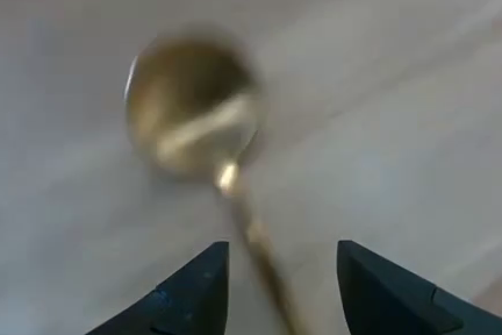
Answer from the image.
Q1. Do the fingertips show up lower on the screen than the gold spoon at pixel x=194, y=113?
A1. yes

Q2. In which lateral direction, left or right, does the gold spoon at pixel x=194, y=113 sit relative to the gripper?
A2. left

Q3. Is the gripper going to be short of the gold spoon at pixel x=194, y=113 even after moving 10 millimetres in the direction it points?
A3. yes

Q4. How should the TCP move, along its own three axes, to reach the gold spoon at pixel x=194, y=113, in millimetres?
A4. left 28 millimetres; up 39 millimetres; forward 21 millimetres

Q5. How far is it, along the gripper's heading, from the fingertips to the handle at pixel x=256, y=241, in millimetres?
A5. 15 millimetres

